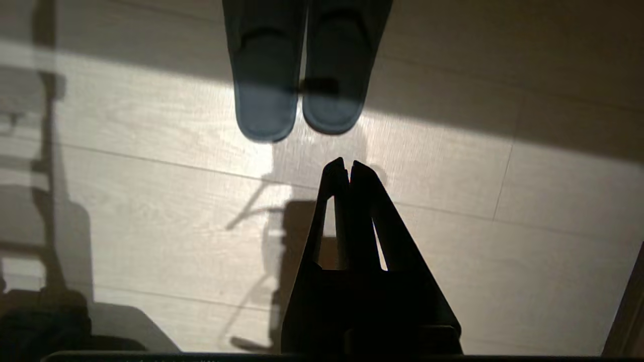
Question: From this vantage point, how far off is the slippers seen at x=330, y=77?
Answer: 41.7 cm

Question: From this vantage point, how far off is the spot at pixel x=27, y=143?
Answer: 43.4 cm

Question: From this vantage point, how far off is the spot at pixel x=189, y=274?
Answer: 47.2 cm

